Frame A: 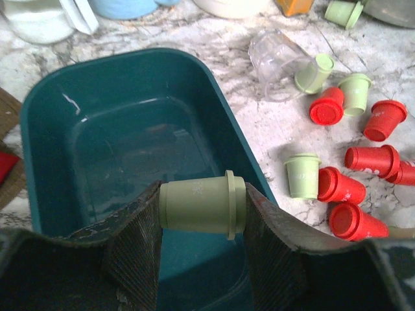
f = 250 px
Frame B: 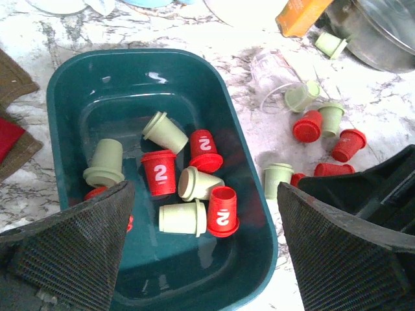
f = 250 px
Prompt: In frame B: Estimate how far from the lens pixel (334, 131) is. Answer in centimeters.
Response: Around 35.0 cm.

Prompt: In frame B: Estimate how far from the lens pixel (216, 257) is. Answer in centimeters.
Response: Around 25.9 cm.

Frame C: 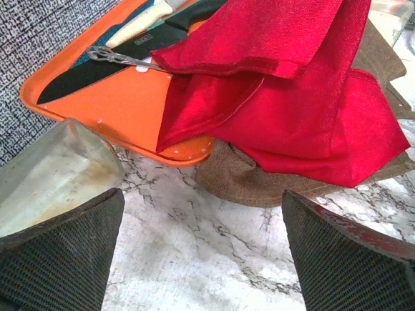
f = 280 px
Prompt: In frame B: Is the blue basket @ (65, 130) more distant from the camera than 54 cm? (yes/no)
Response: No.

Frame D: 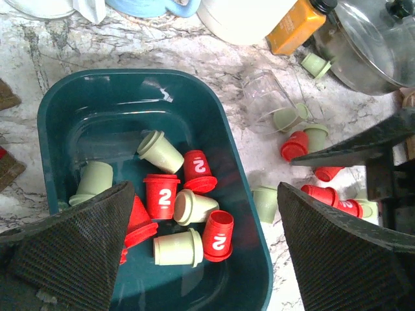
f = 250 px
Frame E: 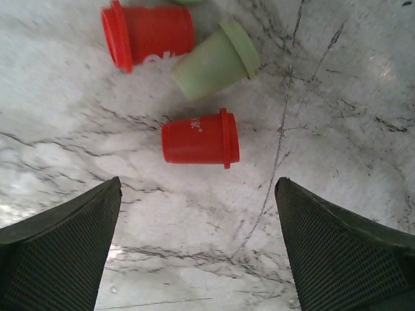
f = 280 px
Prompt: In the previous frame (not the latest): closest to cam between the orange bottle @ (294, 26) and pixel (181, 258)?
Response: Pixel (181, 258).

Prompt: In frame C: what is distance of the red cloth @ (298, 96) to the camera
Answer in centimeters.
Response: Around 18.2 cm.

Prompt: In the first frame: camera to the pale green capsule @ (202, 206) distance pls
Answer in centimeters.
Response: Around 12.9 cm.

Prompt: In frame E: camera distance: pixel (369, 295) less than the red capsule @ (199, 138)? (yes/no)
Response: Yes.

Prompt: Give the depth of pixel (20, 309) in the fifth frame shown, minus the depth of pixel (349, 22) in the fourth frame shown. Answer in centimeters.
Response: -46.0 cm.

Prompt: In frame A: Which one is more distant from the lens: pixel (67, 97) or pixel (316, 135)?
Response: Pixel (316, 135).

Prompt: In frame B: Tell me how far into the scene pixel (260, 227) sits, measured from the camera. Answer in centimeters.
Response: Around 23.2 cm.

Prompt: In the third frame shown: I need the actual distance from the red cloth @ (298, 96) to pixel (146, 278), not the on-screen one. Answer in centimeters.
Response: Around 16.3 cm.

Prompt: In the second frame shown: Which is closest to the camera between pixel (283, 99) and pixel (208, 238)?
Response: Pixel (208, 238).

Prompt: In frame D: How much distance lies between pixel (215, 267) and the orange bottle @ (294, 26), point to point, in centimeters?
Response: Around 34.8 cm.

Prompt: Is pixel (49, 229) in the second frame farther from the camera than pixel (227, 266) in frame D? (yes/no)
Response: No.

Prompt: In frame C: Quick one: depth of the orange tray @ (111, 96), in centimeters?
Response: Around 29.5 cm.

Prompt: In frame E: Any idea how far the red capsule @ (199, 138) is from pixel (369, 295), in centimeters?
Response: Around 10.9 cm.

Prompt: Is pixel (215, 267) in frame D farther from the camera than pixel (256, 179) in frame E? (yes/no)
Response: Yes.

